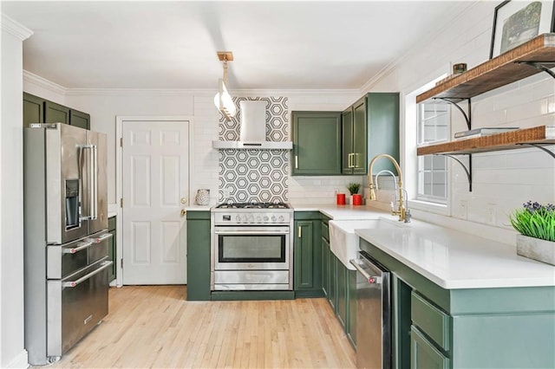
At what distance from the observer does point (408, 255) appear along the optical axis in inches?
62.3

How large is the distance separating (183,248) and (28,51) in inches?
102

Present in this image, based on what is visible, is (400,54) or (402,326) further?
(400,54)

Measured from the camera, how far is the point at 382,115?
3.37 m

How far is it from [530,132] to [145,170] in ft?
13.4

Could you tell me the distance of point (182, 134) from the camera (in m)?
4.54

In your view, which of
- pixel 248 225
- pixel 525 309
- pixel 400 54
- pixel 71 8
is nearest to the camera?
pixel 525 309

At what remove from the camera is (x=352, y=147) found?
393 centimetres

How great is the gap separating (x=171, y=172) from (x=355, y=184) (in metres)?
2.31

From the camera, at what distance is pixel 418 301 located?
1.45 meters

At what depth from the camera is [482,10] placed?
6.94 ft

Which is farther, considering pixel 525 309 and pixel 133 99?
pixel 133 99

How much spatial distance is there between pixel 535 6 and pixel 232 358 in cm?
275

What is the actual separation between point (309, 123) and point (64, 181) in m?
2.71

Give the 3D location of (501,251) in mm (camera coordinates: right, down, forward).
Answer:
(1024, 307, 1655)

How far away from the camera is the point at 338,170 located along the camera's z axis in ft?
14.4

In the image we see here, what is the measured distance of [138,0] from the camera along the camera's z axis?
87.3 inches

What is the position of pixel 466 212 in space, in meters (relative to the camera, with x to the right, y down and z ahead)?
(1.19, 0.18, 2.29)

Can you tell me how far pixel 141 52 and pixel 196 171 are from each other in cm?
172

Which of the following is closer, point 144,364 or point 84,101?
point 144,364

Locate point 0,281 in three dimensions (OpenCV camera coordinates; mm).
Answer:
(-1757, 613, 2297)

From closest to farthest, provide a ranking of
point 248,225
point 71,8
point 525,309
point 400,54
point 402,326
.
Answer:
point 525,309 → point 402,326 → point 71,8 → point 400,54 → point 248,225

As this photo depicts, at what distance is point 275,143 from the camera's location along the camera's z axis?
4.18m
